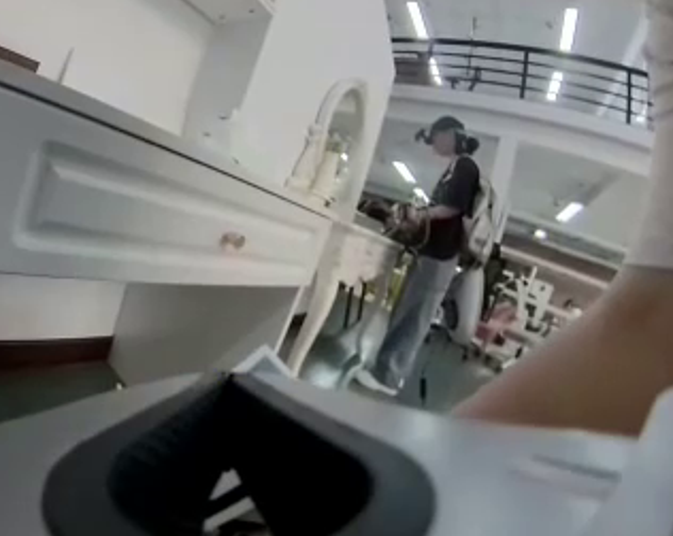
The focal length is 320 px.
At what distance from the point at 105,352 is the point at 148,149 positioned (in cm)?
100.5

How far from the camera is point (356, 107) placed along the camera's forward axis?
75.49 inches

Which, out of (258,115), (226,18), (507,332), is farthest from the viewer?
(507,332)

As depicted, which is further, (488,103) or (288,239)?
(488,103)

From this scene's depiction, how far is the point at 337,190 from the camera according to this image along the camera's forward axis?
6.681 ft

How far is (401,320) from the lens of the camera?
1.67m

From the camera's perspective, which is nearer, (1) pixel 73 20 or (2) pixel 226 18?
(1) pixel 73 20

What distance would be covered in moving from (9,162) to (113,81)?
2.325ft

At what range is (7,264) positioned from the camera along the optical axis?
16.2cm

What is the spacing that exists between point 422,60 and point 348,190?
393.9cm

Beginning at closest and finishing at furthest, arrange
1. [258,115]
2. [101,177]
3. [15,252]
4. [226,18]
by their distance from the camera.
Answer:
[15,252]
[101,177]
[226,18]
[258,115]

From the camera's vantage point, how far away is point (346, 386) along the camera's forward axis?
1816 mm

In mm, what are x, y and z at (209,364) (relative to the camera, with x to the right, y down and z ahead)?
(-307, 258, 763)

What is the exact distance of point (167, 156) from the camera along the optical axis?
0.863ft

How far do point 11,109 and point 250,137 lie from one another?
0.40 meters

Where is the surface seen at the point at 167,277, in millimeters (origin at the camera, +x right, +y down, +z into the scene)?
(-188, 16, 325)

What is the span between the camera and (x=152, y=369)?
847 mm

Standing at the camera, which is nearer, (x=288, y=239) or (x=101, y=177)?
(x=101, y=177)

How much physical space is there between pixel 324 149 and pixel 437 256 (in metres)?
0.78

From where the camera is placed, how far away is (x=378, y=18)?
183.8 cm

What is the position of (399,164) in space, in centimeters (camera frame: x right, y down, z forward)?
(124.2, -189.7, 601.3)

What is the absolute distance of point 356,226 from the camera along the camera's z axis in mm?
1313

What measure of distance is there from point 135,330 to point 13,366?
0.40 meters
